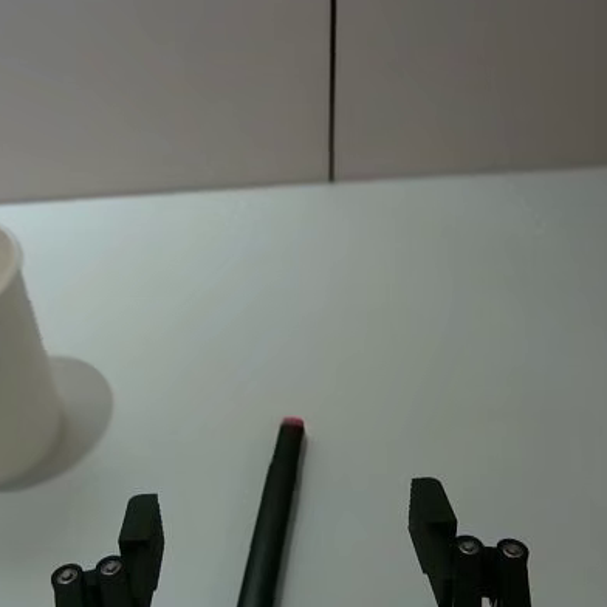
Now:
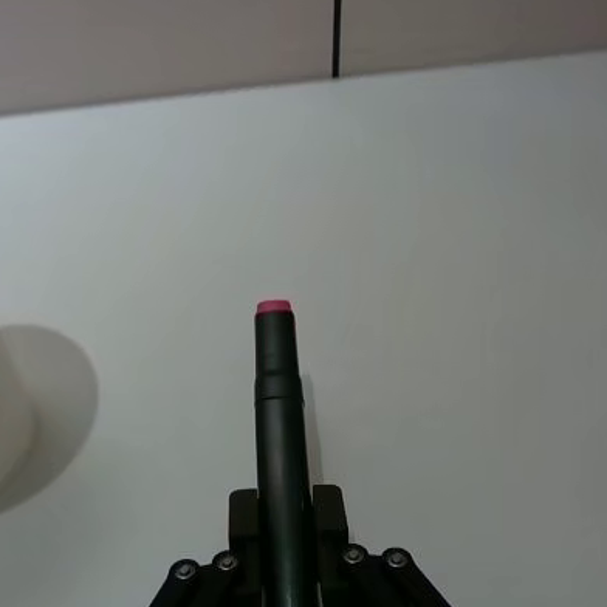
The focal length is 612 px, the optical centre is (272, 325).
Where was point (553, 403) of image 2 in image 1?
[460, 443]
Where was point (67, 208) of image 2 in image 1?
[107, 271]
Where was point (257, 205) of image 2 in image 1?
[253, 278]
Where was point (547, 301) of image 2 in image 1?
[469, 366]
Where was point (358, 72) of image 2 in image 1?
[353, 177]
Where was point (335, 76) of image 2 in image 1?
[331, 180]
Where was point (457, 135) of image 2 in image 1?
[421, 233]
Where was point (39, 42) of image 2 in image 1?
[101, 145]
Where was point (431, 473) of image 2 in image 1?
[354, 486]
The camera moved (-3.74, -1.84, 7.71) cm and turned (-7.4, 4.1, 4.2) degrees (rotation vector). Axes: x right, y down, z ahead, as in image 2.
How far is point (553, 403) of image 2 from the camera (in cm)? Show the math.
In image 1: (460, 443)
Lens distortion: small
Without the rotation = (460, 443) rotated by (7.4, -4.1, -4.2) degrees = (416, 349)
Shift in x = 416 - 553 = -137 px
Pixels from centre = 416 - 272 = 144 px
Depth = (focal length × move right - pixels from centre × move ahead) / shift = (612 × (-3.74) - 144 × 7.71) / (-137) = (-2288.88 - 1110.24) / (-137) = -3399.12 / (-137) = 24.8 cm
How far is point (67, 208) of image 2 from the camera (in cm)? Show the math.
In image 1: (107, 271)
Lens distortion: small
Without the rotation = (107, 271) rotated by (7.4, -4.1, -4.2) degrees = (49, 202)
Shift in x = 49 - 67 = -18 px
Pixels from centre = 49 - 272 = -223 px
Depth = (focal length × move right - pixels from centre × move ahead) / shift = (612 × (-3.74) - (-223) × 7.71) / (-18) = (-2288.88 - (-1719.33)) / (-18) = -569.55 / (-18) = 31.6 cm
